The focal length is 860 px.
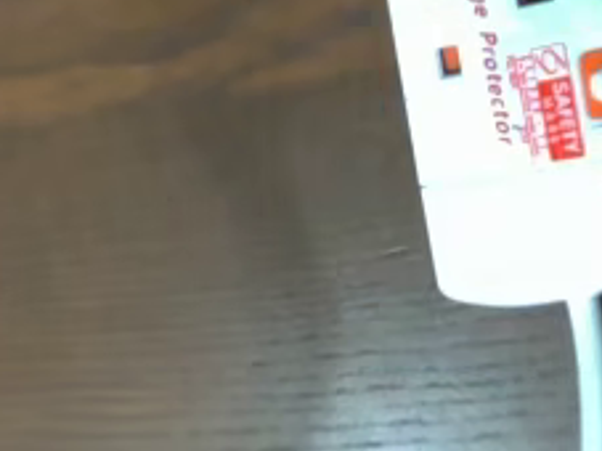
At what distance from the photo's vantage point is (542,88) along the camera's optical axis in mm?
195

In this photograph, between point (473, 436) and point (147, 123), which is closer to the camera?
point (473, 436)

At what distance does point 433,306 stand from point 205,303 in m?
0.07

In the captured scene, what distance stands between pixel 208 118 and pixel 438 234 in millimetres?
87

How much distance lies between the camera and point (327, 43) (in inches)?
9.53

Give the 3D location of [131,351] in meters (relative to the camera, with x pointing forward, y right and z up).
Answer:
(0.283, -0.054, -0.040)

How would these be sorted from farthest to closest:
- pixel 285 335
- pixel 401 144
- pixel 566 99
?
1. pixel 285 335
2. pixel 401 144
3. pixel 566 99

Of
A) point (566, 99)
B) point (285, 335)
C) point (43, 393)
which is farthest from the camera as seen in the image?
point (43, 393)

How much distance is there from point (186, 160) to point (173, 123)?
12 mm

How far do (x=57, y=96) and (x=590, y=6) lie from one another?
0.564 feet

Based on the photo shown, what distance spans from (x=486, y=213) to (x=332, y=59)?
68mm

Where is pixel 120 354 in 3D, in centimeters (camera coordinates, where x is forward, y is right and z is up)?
(28.5, -5.8, -4.1)

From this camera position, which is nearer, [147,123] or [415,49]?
[415,49]

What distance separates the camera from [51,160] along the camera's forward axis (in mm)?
285

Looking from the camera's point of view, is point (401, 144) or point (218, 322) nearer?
point (401, 144)

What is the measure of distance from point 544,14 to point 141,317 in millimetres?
158

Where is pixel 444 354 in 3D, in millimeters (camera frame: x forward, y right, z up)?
(242, 40, -35)

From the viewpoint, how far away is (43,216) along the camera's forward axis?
11.41 inches

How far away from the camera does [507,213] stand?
0.20m

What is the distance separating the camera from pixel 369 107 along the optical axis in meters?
0.24

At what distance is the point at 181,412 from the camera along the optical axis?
0.28 metres

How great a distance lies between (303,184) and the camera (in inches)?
9.89

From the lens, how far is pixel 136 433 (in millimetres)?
287
